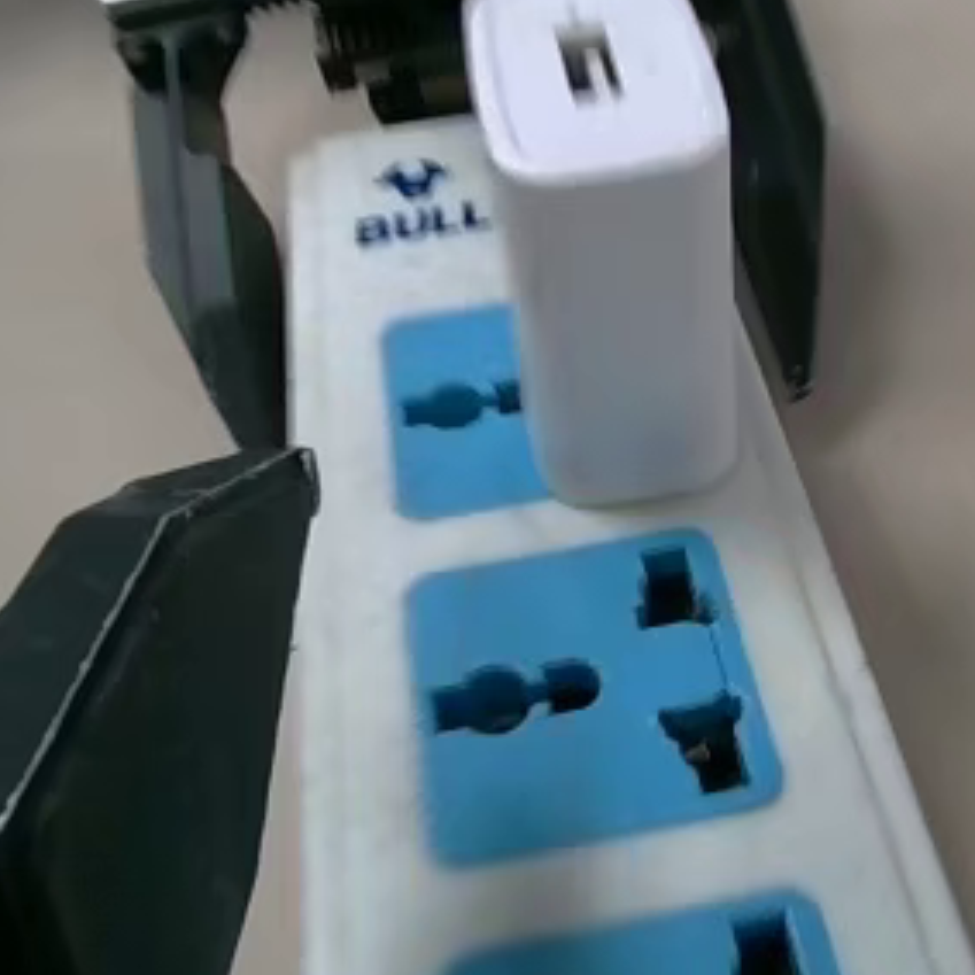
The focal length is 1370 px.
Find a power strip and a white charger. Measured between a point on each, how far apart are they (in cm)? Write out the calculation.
Power strip: at (604, 780), depth ≈ 13.1 cm
White charger: at (597, 91), depth ≈ 14.2 cm
Offset in the image plane ≈ 6.9 cm
Depth offset = 14.2 - 13.1 = 1.1 cm
Straight-line distance = √(offset in the image plane² + depth offset²) = √(6.9² + 1.1²) = 7.0 cm
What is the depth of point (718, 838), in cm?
12.7
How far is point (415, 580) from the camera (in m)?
0.149
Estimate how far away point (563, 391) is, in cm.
14.7
